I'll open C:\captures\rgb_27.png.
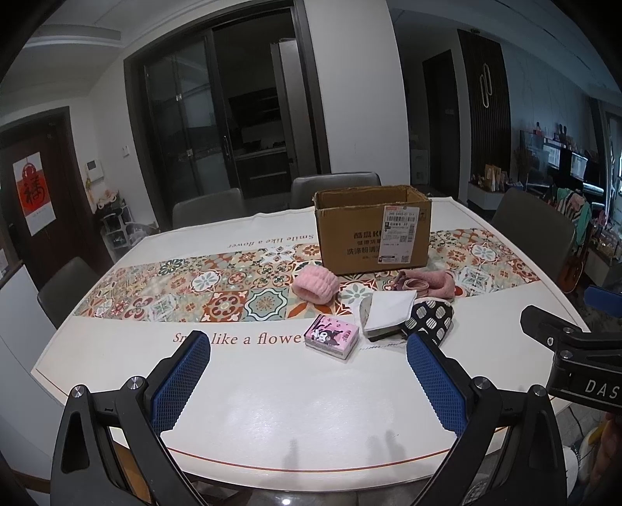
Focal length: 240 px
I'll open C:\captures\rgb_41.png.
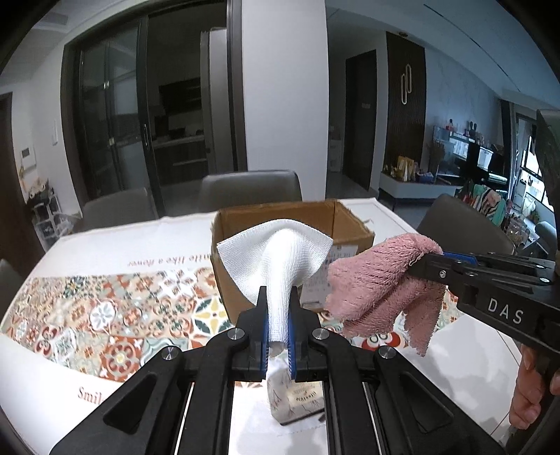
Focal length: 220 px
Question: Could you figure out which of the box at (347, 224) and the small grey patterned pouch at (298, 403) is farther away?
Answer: The box

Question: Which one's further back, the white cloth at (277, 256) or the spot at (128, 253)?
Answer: The spot at (128, 253)

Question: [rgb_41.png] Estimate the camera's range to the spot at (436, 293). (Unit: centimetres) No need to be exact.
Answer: About 13 cm

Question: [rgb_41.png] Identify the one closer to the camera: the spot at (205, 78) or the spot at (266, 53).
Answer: The spot at (266, 53)

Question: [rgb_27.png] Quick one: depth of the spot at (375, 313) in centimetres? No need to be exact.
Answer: About 37 cm

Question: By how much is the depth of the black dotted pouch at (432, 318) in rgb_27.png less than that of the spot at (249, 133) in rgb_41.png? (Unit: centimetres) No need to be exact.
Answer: 100 cm

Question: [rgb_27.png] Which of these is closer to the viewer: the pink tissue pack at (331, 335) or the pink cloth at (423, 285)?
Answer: The pink tissue pack

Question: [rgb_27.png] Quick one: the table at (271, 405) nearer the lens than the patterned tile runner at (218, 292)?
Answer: Yes

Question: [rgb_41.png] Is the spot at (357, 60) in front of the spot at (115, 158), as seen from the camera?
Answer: No

